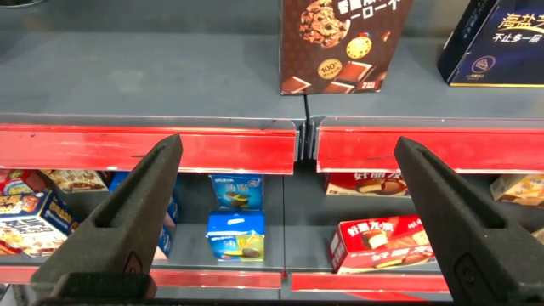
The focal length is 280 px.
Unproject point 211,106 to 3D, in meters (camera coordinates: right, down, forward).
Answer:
(-0.053, -0.042, 0.249)

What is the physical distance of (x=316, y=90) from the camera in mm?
256

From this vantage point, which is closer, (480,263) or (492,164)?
(480,263)

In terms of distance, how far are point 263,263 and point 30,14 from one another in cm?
55.7

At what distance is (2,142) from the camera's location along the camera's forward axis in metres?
0.242

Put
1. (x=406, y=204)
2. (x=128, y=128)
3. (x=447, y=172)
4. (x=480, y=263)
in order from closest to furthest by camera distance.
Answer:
(x=480, y=263), (x=447, y=172), (x=128, y=128), (x=406, y=204)

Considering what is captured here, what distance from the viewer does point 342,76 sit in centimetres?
24.6

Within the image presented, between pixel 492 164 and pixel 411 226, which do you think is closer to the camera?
pixel 492 164

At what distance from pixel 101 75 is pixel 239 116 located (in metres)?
0.156

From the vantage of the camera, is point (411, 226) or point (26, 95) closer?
point (26, 95)

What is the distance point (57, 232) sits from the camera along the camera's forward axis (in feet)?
1.700

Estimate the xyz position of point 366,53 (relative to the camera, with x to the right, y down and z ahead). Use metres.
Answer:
(0.082, -0.085, 0.231)

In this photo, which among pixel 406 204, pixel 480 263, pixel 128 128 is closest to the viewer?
pixel 480 263

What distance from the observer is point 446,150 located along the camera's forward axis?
0.244 m

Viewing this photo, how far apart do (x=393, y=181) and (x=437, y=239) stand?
583 millimetres

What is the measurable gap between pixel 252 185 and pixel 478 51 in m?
0.430

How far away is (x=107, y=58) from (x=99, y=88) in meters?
0.051

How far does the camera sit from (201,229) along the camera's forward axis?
619mm

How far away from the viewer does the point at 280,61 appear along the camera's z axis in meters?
0.235

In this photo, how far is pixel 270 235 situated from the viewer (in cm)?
61.8

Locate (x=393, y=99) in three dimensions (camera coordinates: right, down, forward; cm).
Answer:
(11.5, -5.1, 25.5)

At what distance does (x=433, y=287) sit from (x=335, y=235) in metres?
0.242

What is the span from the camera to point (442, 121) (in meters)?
0.239
